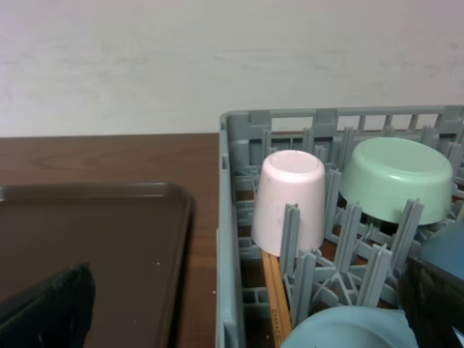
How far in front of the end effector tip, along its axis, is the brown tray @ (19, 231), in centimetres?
23.1 cm

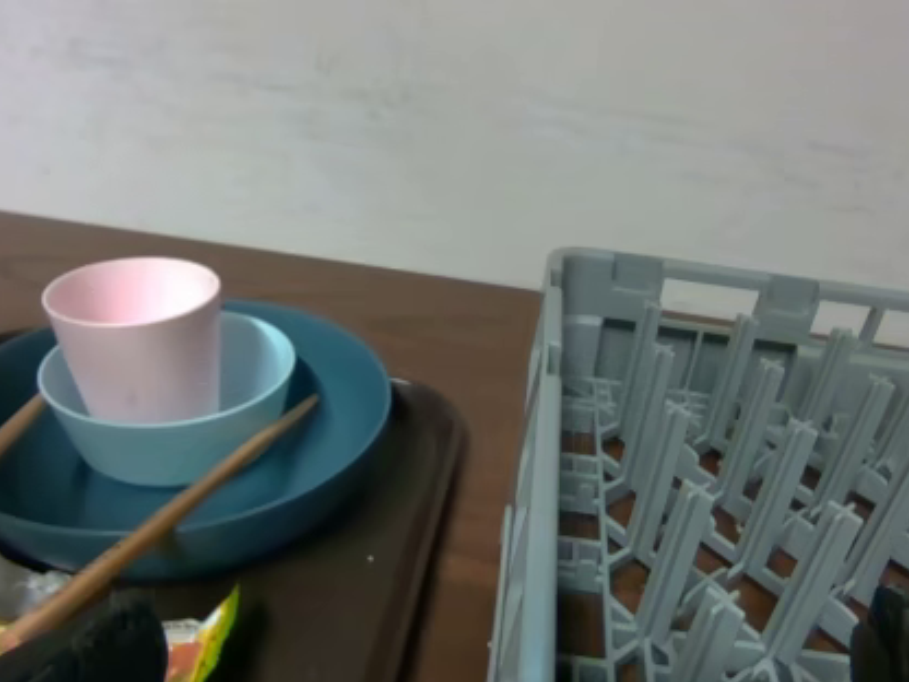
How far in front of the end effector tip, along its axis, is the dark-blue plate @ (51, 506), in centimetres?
19.9 cm

